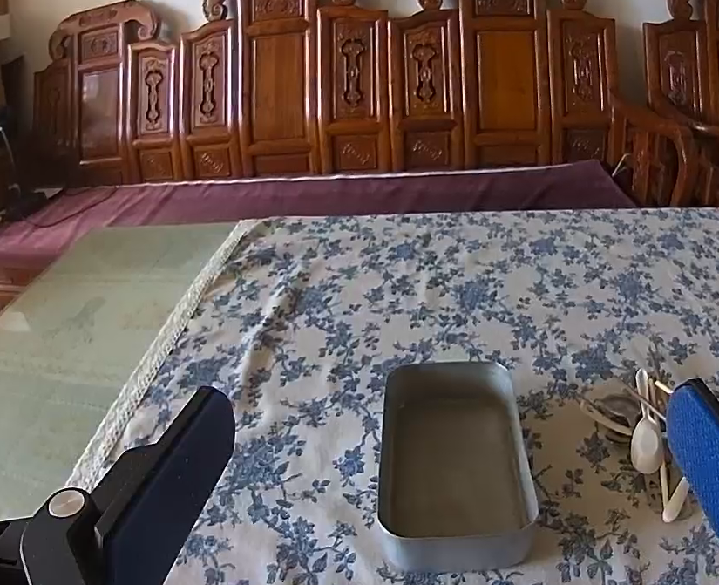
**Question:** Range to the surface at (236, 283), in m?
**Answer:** 0.828

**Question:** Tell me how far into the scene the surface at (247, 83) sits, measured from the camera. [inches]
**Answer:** 63.1

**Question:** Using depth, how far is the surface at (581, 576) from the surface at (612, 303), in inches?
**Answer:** 16.7

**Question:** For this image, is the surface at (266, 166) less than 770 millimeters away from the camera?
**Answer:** No

